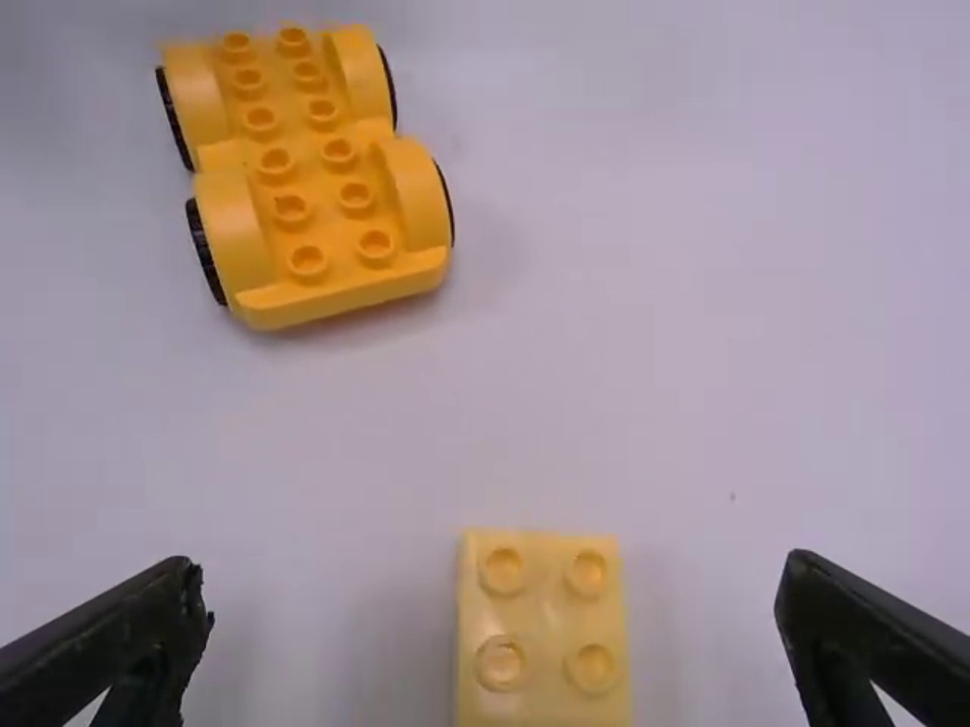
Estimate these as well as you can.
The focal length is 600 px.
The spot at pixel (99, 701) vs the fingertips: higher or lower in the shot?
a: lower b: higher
a
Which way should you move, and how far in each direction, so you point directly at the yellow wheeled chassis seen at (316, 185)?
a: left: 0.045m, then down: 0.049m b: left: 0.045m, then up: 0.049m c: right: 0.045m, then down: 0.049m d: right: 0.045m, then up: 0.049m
b
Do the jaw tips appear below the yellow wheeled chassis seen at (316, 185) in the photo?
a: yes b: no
a
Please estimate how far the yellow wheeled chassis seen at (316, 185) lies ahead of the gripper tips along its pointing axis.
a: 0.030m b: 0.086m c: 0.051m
b
